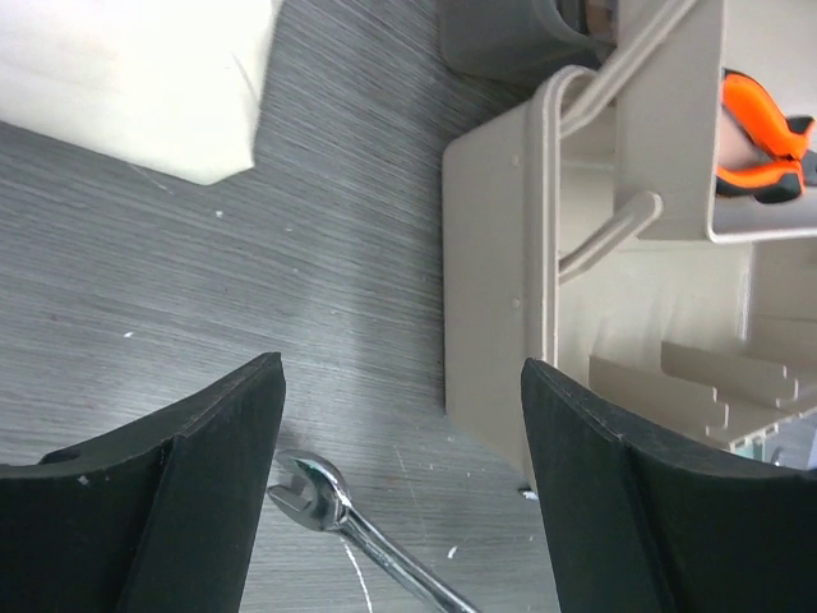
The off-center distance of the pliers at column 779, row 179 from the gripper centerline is 193 millimetres right.
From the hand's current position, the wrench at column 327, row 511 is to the left.
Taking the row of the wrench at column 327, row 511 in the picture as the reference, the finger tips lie above it.
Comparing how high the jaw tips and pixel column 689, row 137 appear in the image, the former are lower.
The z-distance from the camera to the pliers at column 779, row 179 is 256 millimetres.
